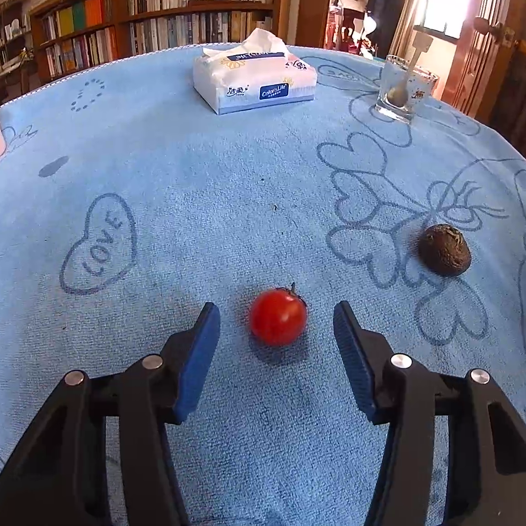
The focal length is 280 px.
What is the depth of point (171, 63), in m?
0.321
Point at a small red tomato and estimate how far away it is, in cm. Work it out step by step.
Location: (278, 317)
Opposite edges: (248, 324), (307, 310)
Span in the image = sqrt((307 - 248)^2 + (324 - 310)^2) = 61 px
Real span ≈ 2.8 cm
Distance from the camera = focal length * real span / span in the image = 280 * 2.8 / 61 = 12.9 cm
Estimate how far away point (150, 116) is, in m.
0.254
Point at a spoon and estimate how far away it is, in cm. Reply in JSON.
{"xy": [404, 90], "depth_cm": 28.4}
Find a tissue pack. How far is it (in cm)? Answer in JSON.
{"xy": [255, 81], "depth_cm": 25.2}
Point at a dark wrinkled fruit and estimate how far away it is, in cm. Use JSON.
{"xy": [444, 251], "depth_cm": 15.5}
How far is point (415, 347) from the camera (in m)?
0.132
